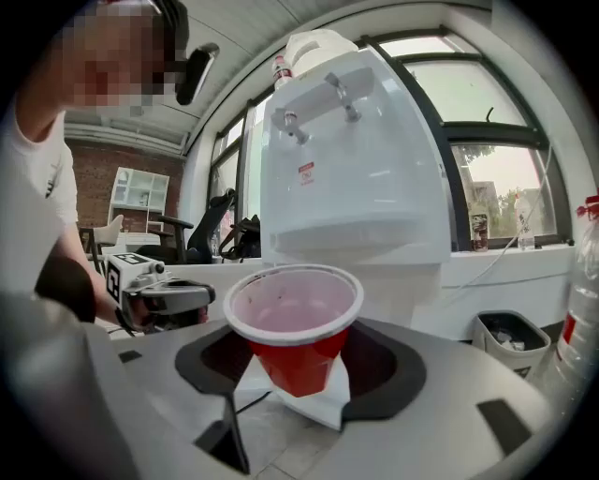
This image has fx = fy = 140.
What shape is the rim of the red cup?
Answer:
The rim of the cup is round.
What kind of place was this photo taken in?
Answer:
An indoor room with windows
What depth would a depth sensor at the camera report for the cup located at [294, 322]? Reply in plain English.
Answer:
That's 4.2 inches.
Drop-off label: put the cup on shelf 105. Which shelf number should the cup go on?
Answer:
Shelf 105
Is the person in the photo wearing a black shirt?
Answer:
No, the person's shirt is white.
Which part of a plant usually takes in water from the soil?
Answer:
The roots
